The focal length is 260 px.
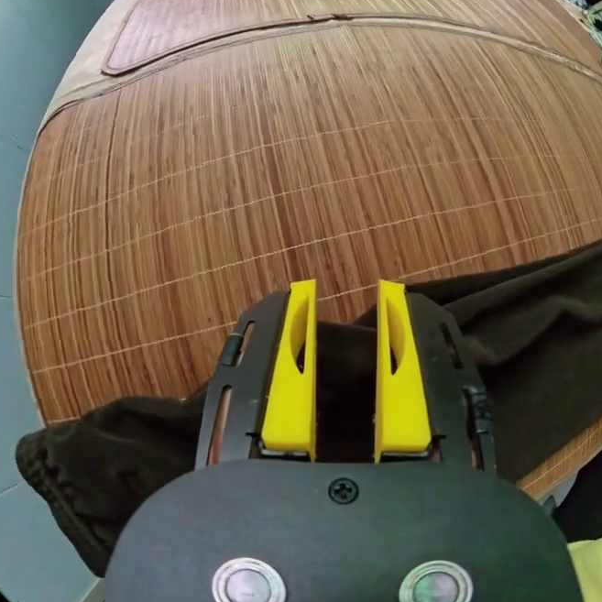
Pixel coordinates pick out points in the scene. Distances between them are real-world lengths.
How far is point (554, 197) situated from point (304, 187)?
14.48 inches

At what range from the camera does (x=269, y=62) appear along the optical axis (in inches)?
10.59

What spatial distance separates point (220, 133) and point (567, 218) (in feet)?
1.652

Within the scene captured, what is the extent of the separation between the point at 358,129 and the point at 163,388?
0.372 metres

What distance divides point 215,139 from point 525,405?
49.6cm

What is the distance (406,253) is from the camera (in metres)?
0.254

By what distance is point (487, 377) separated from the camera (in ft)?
0.729

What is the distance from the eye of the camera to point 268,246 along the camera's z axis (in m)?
0.263

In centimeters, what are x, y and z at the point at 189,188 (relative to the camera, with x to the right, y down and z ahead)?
(-13.2, -12.6, 27.0)

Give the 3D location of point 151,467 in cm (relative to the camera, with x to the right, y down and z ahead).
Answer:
(-15.9, 16.8, 21.3)

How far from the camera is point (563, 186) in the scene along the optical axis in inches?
9.28

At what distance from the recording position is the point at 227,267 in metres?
0.266

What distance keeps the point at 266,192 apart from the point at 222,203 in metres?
0.050

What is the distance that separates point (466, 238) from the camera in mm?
250

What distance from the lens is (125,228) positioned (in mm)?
272

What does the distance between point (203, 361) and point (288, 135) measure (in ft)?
0.879

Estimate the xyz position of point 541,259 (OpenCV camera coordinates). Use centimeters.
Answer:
(30.5, -5.2, 23.4)

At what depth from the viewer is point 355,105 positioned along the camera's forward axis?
0.261 meters
